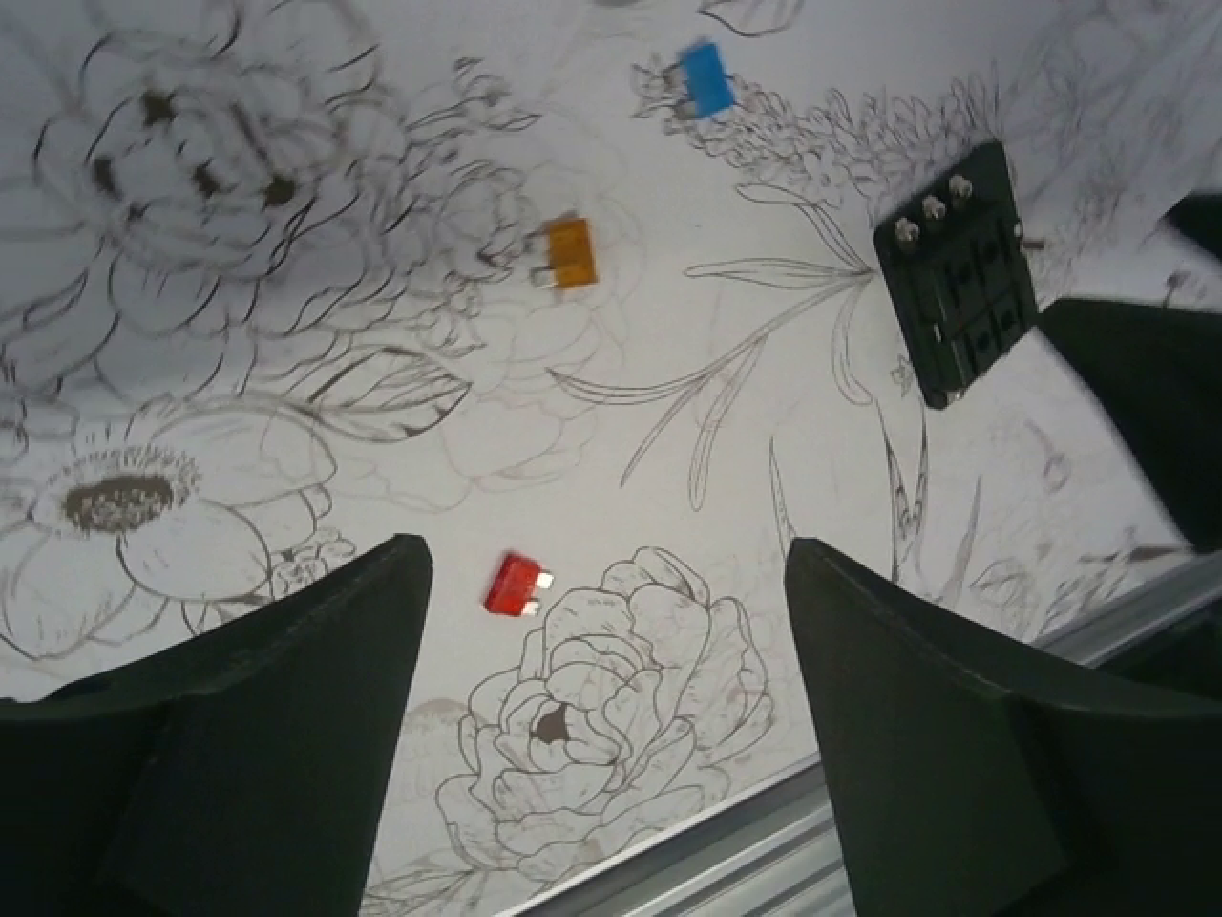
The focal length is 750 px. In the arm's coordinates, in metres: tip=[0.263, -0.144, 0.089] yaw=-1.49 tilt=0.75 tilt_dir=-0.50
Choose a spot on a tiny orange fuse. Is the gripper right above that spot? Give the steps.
Tiny orange fuse: pixel (569, 253)
Going straight down, the gripper lands at: (459, 453)
Error right in the image ≈ 0.036 m
Error up in the image ≈ 0.057 m
Image right, in the arm's axes = (cos(yaw), sin(yaw)) = (cos(-1.49), sin(-1.49)) = (0.081, -0.997)
Image up, in the arm's axes = (-sin(yaw), cos(yaw)) = (0.997, 0.081)
Move = error right * image right + error up * image up = 0.036 * (0.081, -0.997) + 0.057 * (0.997, 0.081) = (0.060, -0.031) m
New position = tip + move = (0.263, -0.144) + (0.060, -0.031) = (0.323, -0.175) m
Length of the move = sqrt(0.060^2 + (-0.031)^2) = 0.068 m
Lined up (within 0.02 m)? 0.068 >= 0.02, so no
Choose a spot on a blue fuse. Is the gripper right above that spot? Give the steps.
Blue fuse: pixel (697, 75)
Going straight down, the gripper lands at: (459, 453)
Error right in the image ≈ 0.079 m
Error up in the image ≈ 0.109 m
Image right, in the arm's axes = (cos(yaw), sin(yaw)) = (cos(-1.49), sin(-1.49)) = (0.081, -0.997)
Image up, in the arm's axes = (-sin(yaw), cos(yaw)) = (0.997, 0.081)
Move = error right * image right + error up * image up = 0.079 * (0.081, -0.997) + 0.109 * (0.997, 0.081) = (0.115, -0.070) m
New position = tip + move = (0.263, -0.144) + (0.115, -0.070) = (0.378, -0.214) m
Length of the move = sqrt(0.115^2 + (-0.070)^2) = 0.135 m
Lined up (within 0.02 m)? 0.135 >= 0.02, so no
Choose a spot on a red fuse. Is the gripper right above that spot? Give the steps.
Red fuse: pixel (510, 597)
Going straight down, the gripper lands at: (459, 453)
Error right in the image ≈ 0.014 m
Error up in the image ≈ -0.049 m
Image right, in the arm's axes = (cos(yaw), sin(yaw)) = (cos(-1.49), sin(-1.49)) = (0.081, -0.997)
Image up, in the arm's axes = (-sin(yaw), cos(yaw)) = (0.997, 0.081)
Move = error right * image right + error up * image up = 0.014 * (0.081, -0.997) + (-0.049) * (0.997, 0.081) = (-0.048, -0.018) m
New position = tip + move = (0.263, -0.144) + (-0.048, -0.018) = (0.215, -0.162) m
Length of the move = sqrt((-0.048)^2 + (-0.018)^2) = 0.051 m
Lined up (within 0.02 m)? 0.051 >= 0.02, so no
